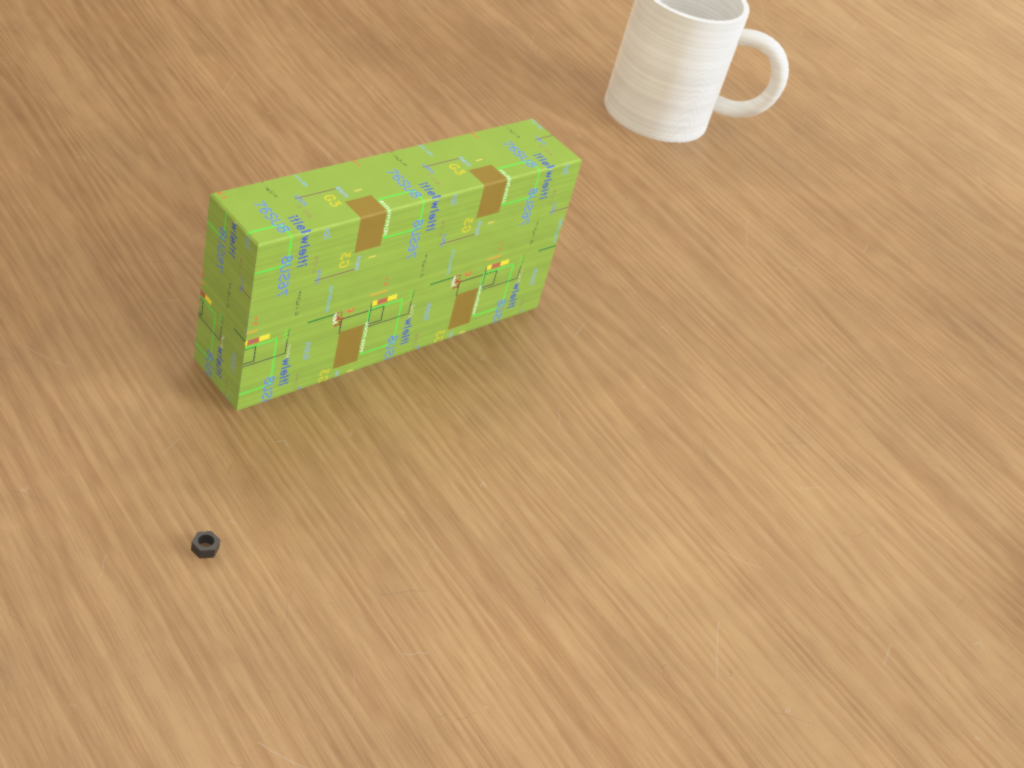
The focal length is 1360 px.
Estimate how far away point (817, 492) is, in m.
0.637
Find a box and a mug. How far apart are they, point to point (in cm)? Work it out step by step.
Box: pixel (377, 257), depth ~ 58.3 cm
Mug: pixel (685, 67), depth ~ 81.5 cm
Difference across the image ~ 21.1 cm
Depth difference = 81.5 - 58.3 = 23.2 cm
Distance = sqrt(difference across the image**2 + depth difference**2) = sqrt(21.1**2 + 23.2**2) = 31.4 cm
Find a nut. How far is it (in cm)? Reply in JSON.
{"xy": [208, 539], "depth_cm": 53.1}
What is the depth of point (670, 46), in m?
0.808
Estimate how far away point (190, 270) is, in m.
0.653
